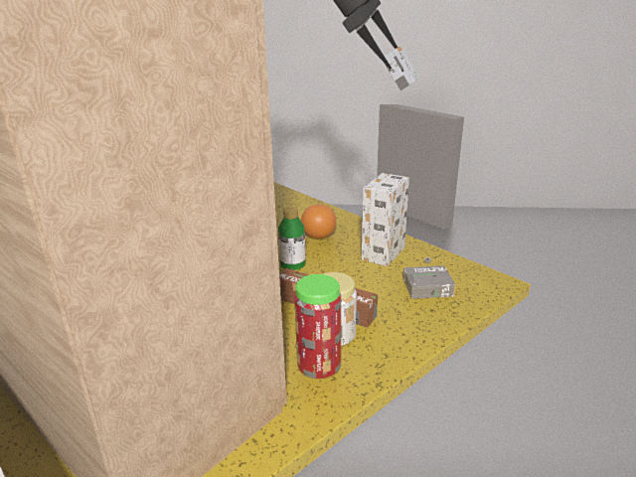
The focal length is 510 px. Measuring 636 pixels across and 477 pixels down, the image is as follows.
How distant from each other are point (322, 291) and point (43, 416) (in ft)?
1.250

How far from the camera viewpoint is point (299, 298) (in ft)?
2.352

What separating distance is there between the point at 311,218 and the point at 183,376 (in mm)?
643

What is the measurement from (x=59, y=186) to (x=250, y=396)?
36.8 cm

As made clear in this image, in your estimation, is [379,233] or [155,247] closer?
[155,247]

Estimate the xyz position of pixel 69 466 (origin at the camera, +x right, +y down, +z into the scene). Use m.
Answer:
(-0.305, 0.280, 0.629)

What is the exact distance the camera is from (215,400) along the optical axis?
0.599 metres

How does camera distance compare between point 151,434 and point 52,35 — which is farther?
point 151,434

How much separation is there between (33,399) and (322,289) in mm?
389

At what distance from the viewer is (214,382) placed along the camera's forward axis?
1.929 feet

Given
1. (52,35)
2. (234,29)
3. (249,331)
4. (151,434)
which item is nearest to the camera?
(52,35)

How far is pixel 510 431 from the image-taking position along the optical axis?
1.642m

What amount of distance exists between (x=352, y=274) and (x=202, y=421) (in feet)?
1.677

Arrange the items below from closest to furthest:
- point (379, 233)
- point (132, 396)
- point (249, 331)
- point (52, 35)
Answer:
point (52, 35), point (132, 396), point (249, 331), point (379, 233)

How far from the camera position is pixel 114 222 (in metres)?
0.436

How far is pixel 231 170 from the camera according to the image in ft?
1.696

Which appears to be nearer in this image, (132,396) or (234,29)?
(234,29)

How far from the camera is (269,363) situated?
2.158 feet

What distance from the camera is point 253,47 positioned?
19.47 inches

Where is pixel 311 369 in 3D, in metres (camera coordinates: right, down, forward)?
(-0.010, 0.192, 0.755)

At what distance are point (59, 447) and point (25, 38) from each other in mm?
498

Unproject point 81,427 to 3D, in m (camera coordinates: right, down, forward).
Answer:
(-0.237, 0.190, 0.516)

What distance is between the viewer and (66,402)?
524 mm
